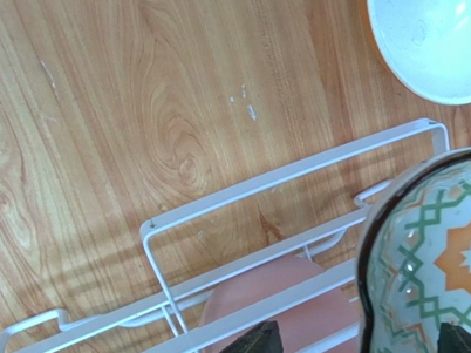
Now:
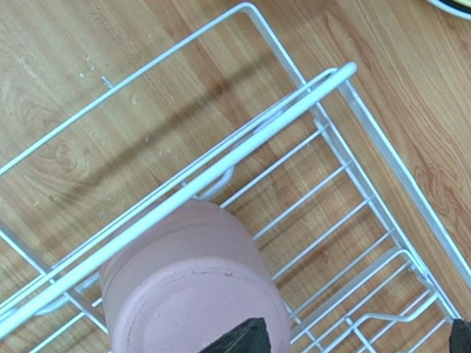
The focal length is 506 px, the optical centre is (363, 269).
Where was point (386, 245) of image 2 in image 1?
hidden
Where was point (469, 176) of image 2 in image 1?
out of view
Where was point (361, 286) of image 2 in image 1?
hidden
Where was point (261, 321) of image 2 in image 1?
on the gripper
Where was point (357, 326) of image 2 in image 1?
out of view
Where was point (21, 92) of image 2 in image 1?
[171, 98]
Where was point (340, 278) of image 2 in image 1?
hidden
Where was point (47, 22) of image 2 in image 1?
[220, 40]
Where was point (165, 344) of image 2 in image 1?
out of view
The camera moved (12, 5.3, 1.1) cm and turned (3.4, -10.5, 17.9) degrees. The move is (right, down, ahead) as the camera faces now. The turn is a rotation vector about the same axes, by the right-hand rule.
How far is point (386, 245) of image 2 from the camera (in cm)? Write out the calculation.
Same point in image 1: hidden, so can't triangulate
Estimated depth ≈ 38.8 cm
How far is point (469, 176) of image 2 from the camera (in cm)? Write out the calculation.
Same point in image 1: out of view, so can't triangulate
Estimated depth ≈ 40.5 cm
